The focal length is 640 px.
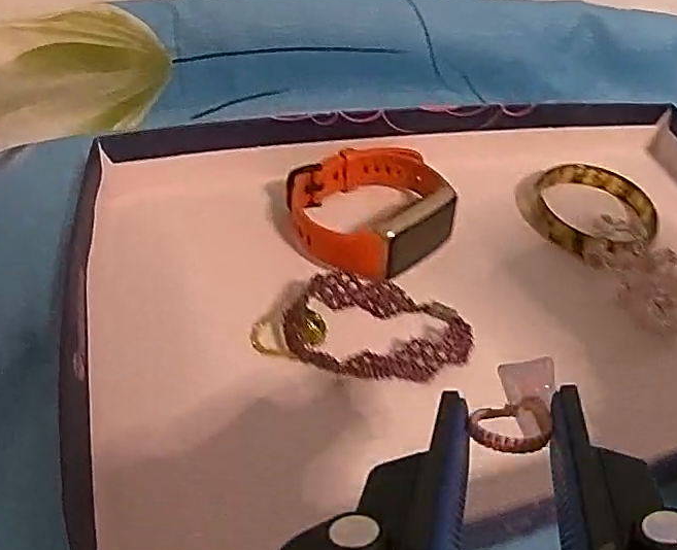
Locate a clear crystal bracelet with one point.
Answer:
(659, 284)

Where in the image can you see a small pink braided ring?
[505,431]

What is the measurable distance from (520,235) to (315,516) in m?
0.152

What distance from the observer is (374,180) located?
281mm

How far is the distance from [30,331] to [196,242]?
7.6 cm

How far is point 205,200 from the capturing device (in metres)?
0.269

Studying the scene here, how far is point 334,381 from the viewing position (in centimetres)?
20.9

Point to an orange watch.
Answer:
(368,222)

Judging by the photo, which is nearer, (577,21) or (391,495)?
(391,495)

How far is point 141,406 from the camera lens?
19.8 cm

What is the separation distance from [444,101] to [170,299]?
21.5 centimetres

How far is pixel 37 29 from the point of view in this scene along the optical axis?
1.004ft

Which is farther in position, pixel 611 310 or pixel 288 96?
pixel 288 96

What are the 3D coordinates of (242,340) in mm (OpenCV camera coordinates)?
(-34, 22, 219)

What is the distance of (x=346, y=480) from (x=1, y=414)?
11.8 cm

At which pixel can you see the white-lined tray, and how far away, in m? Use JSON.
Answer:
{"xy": [191, 408], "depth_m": 0.199}

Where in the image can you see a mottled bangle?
(587,207)

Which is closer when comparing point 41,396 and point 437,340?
point 41,396

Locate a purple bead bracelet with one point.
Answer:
[376,331]

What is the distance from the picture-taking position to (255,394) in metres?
0.204

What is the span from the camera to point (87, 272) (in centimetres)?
21.5

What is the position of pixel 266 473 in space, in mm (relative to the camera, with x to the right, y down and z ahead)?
(-24, 59, 184)

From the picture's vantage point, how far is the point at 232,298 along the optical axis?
0.232m
